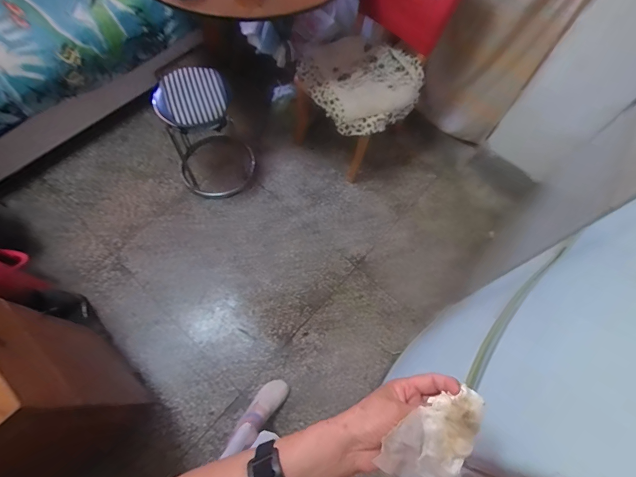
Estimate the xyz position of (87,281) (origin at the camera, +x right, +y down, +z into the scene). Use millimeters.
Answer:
(-1075, 201, 1613)

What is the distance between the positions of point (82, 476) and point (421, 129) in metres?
2.119

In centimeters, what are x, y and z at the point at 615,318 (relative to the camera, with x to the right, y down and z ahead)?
(48.5, 13.1, 56.5)

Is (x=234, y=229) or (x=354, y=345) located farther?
(x=234, y=229)

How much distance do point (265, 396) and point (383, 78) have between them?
55.10 inches

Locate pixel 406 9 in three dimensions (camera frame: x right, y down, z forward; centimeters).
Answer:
(35.5, -92.2, 139.2)

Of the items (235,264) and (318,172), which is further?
(318,172)

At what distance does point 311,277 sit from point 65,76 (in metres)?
1.454

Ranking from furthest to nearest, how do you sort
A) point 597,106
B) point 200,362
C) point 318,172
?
point 318,172
point 200,362
point 597,106

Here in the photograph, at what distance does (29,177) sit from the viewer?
6.084ft

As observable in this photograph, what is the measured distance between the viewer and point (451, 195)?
185.2cm

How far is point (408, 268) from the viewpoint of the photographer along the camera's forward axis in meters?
1.649

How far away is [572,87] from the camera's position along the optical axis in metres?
1.259

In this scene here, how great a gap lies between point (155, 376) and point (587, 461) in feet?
4.669

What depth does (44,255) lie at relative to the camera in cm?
165.6

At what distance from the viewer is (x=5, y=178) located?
177.9 cm

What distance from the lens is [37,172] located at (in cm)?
183.7

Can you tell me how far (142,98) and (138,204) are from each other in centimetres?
69.5

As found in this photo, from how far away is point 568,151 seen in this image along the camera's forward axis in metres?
1.366

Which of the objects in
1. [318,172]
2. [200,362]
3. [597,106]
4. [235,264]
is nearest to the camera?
[597,106]

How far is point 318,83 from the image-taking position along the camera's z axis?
1.491 metres

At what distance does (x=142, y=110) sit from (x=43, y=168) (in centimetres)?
60.7

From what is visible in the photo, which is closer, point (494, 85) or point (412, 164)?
point (494, 85)
